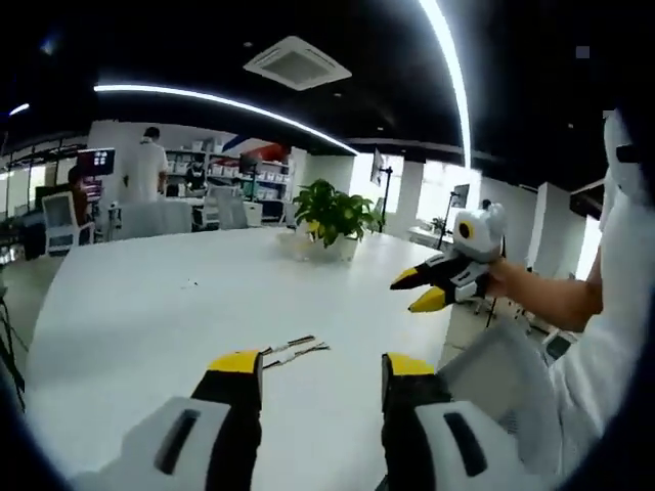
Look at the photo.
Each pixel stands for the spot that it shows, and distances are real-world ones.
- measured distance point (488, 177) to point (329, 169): 4.67m
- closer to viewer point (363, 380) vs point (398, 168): point (363, 380)
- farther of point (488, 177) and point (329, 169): point (329, 169)
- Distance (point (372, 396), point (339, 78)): 3.05m
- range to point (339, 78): 2.07m
